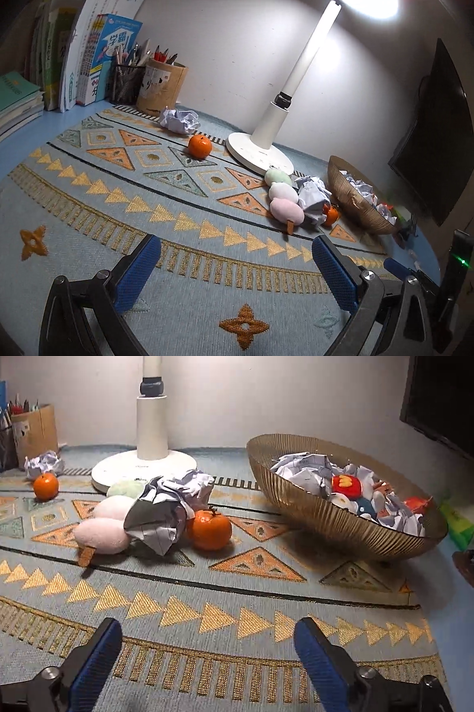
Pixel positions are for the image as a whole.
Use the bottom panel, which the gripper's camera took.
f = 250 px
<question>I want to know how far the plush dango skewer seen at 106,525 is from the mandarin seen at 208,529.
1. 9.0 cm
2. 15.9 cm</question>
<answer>1</answer>
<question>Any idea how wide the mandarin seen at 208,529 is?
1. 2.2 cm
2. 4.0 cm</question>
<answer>2</answer>
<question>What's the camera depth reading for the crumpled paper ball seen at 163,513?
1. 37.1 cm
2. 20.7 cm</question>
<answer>2</answer>
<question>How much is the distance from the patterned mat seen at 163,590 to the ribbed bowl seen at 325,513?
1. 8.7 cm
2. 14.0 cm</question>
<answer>2</answer>
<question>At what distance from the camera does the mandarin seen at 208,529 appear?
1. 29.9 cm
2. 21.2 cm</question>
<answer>2</answer>
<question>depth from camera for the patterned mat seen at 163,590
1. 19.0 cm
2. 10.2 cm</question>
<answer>1</answer>
